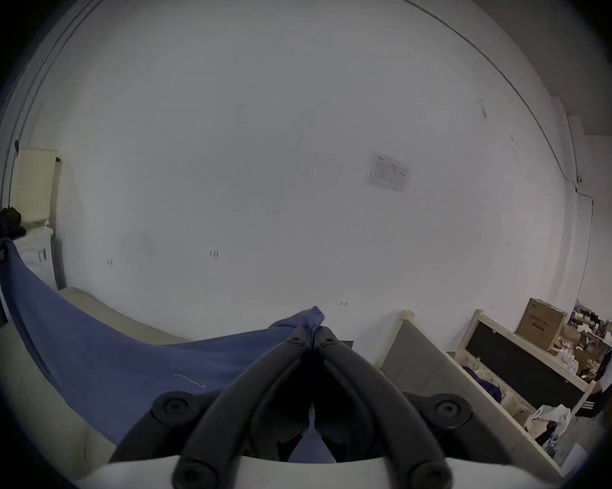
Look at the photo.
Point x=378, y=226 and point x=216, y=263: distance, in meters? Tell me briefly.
The distance from point x=378, y=226 to point x=216, y=263 is 0.719 m.
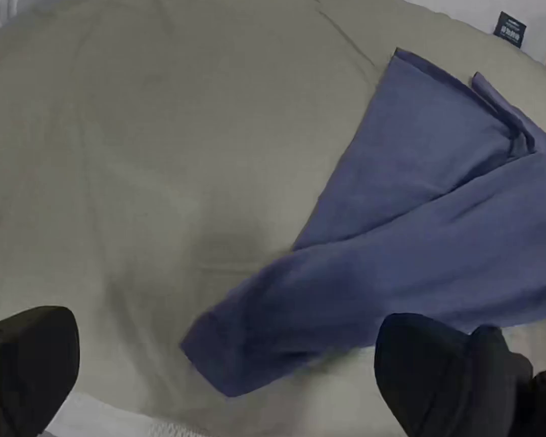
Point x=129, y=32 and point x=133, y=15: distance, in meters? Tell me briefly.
The distance from point x=129, y=32 to point x=133, y=15 is 0.090 m.
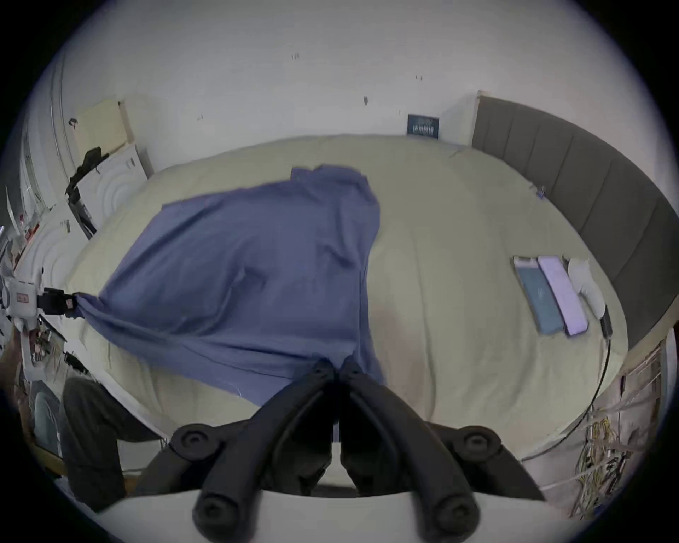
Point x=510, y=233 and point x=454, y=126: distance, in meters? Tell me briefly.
The distance from point x=510, y=233 to point x=454, y=126 is 0.922 m.
